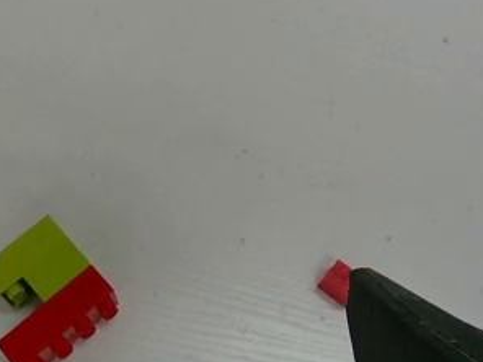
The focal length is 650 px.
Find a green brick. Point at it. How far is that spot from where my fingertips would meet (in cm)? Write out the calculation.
Where the fingertips would meet: at (160, 287), depth ≈ 14.9 cm
Green brick: at (39, 263), depth ≈ 34.3 cm
Ahead = object depth − fingertip depth = 34.3 − 14.9 = 19.4 cm
Right of the fingertips ≈ -7.1 cm
Down from the fingertips ≈ 1.3 cm
Distance = √(ahead² + right² + down²) = √(19.4² + (-7.1)² + 1.3²) = 20.7 cm
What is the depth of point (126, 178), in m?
0.395
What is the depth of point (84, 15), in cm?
44.2
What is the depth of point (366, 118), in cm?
41.3
